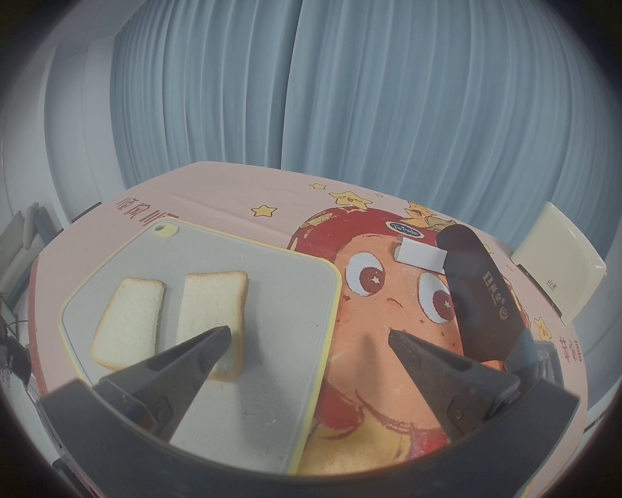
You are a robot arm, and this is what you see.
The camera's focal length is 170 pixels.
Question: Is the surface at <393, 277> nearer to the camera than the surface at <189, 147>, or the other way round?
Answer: The surface at <393, 277> is nearer the lens.

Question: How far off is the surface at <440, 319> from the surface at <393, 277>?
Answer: About 2.4 inches, straight-line.

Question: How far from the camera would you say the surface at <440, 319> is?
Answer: Estimated at 4.9 inches.

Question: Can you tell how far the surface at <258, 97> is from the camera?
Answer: 27.0 inches from the camera.

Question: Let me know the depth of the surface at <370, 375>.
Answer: It's about 3.5 inches away.

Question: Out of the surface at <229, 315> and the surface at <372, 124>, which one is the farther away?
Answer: The surface at <372, 124> is further.

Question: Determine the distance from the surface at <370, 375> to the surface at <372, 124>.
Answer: roughly 34.0 inches

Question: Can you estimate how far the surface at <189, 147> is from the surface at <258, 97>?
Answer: That's roughly 29.5 inches.

